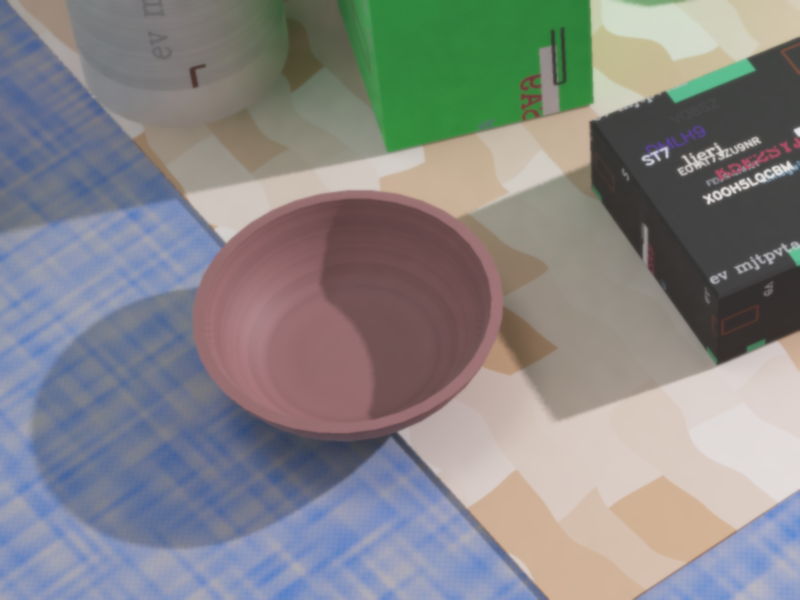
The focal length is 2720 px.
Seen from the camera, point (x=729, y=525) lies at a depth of 0.668 metres.
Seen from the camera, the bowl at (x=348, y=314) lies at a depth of 0.714 metres.
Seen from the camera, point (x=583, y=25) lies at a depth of 0.735 metres.
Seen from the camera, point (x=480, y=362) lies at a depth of 0.676 metres.
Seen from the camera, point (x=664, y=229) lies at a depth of 0.695 metres.
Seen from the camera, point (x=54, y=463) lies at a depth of 0.698 metres.
